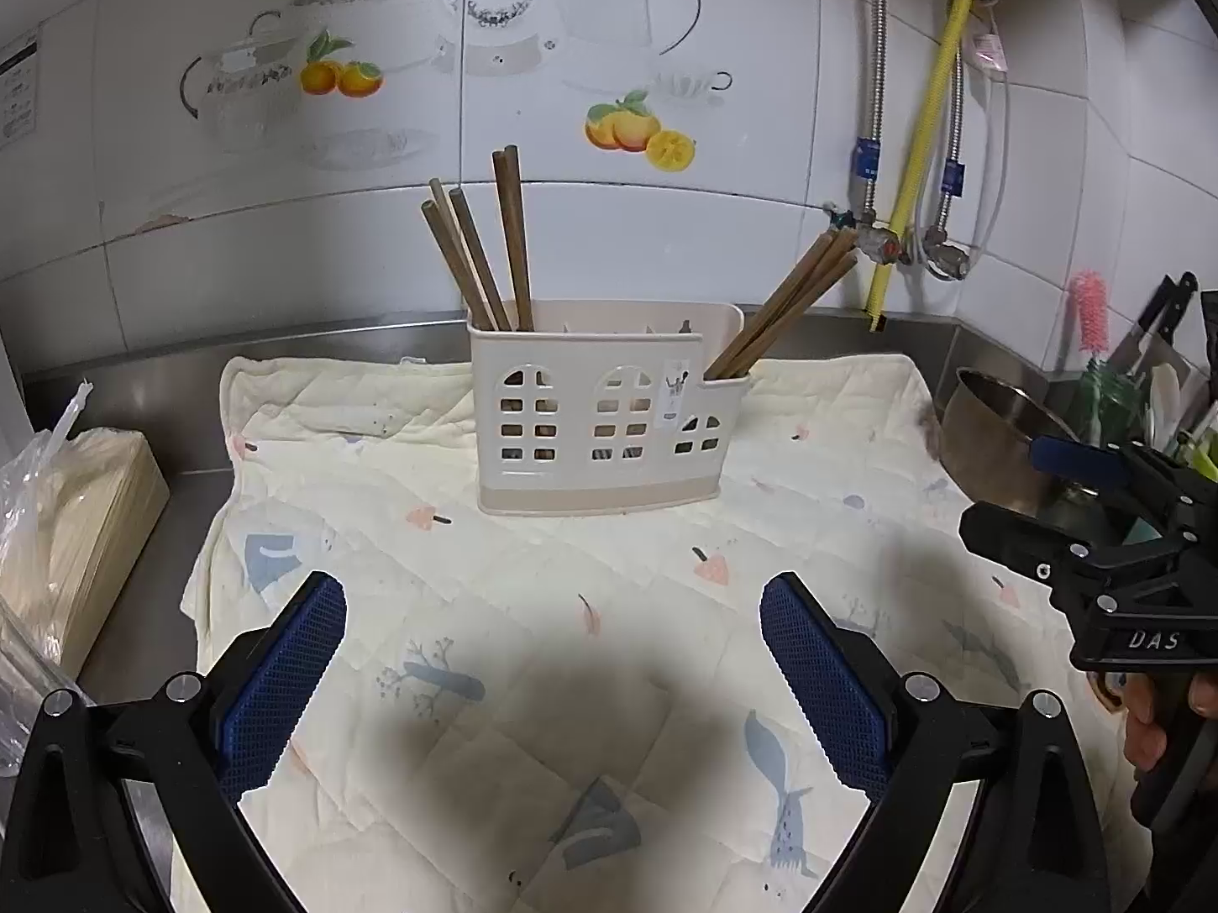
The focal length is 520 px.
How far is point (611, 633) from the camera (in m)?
0.29
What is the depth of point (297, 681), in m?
0.08
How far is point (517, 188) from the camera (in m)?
0.26
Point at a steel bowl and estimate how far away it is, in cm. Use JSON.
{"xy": [989, 428], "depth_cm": 35.4}
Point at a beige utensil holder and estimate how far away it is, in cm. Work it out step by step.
Location: (596, 409)
Opposite edges: (475, 411), (742, 398)
Size in the image = sqrt((742 - 475)^2 + (411 - 398)^2) = 267 px
Actual size: about 18.6 cm
Depth = focal length * actual size / size in the image = 520 * 18.6 / 267 = 36.2 cm
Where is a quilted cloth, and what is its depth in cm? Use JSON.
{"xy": [554, 758], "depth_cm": 21.9}
